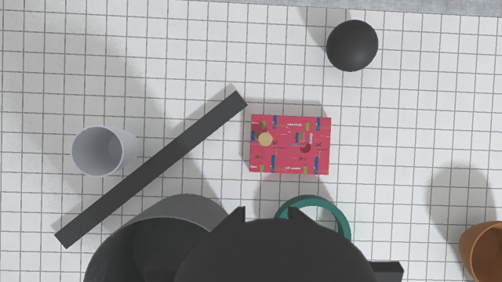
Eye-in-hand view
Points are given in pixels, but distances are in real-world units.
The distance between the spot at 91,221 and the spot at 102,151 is 8.6 cm.
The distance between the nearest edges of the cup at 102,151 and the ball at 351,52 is 23.7 cm.
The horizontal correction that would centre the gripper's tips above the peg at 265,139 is 3.9 cm.
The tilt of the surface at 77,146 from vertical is 2°.
